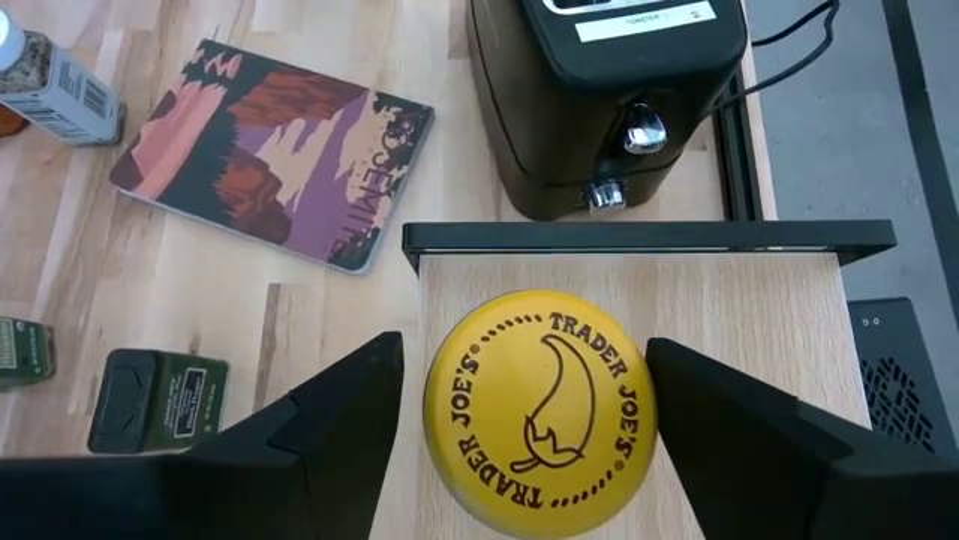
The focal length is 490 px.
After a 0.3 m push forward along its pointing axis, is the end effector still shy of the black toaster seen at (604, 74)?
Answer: no
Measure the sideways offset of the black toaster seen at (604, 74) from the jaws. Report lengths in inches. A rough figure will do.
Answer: right 2 in
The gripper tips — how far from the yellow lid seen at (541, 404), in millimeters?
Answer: 12 mm
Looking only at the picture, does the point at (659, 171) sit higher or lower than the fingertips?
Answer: higher
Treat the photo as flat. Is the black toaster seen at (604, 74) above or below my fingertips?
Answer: above
